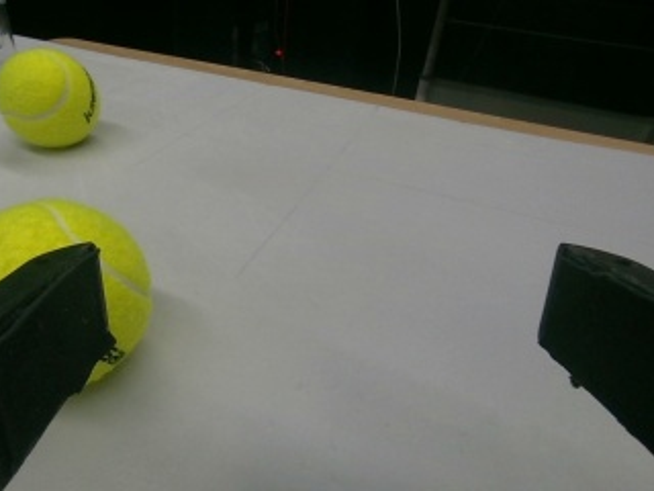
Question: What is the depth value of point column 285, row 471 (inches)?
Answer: 5.7 inches

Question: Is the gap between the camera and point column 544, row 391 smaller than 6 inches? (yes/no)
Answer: no

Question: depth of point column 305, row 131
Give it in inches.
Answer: 14.5 inches

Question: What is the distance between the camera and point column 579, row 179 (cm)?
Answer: 34.8 centimeters

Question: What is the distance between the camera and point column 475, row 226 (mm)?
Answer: 280 millimeters

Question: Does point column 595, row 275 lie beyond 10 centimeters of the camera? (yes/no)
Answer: no

